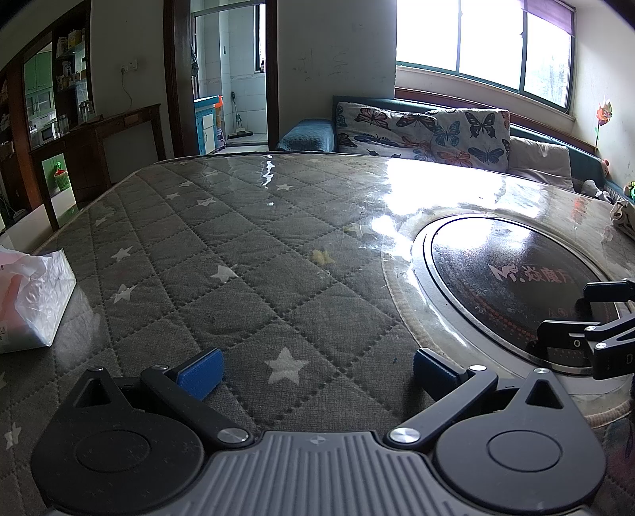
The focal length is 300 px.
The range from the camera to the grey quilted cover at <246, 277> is 23 cm.
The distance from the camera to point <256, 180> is 40 cm.
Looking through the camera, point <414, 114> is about 154 cm away.
